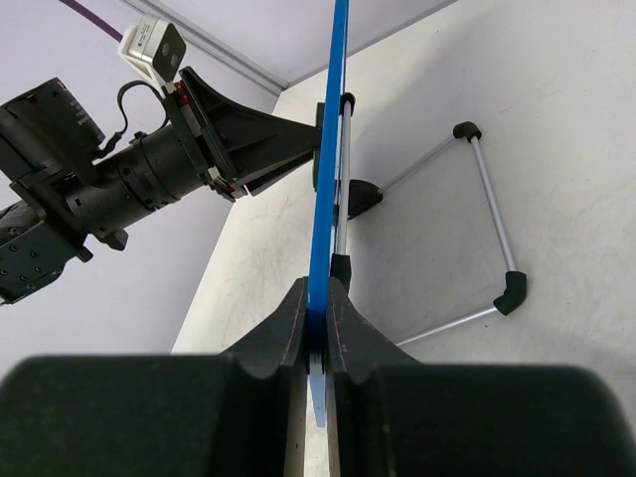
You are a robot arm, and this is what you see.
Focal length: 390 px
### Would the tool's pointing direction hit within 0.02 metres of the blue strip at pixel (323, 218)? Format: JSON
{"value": false}

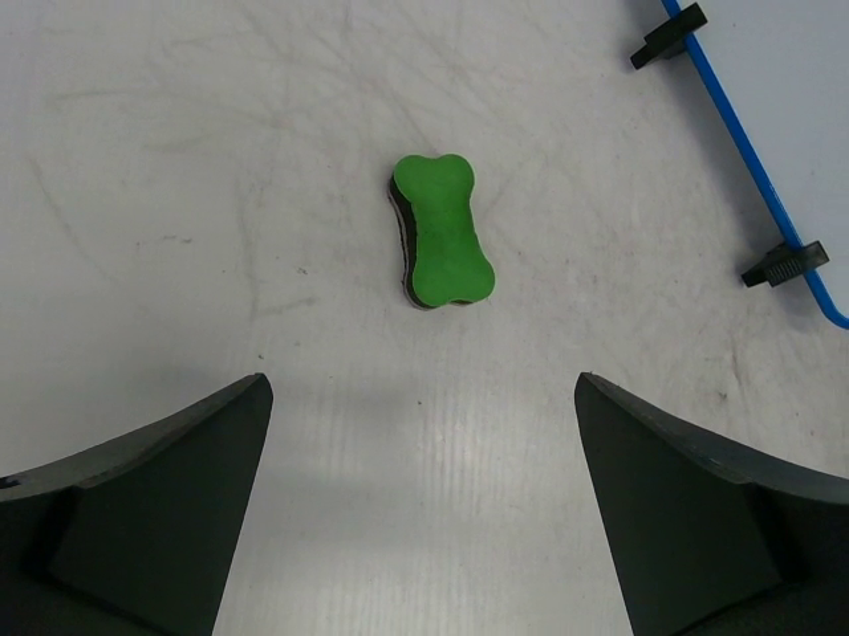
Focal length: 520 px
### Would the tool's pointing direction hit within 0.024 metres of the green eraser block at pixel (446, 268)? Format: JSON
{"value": false}

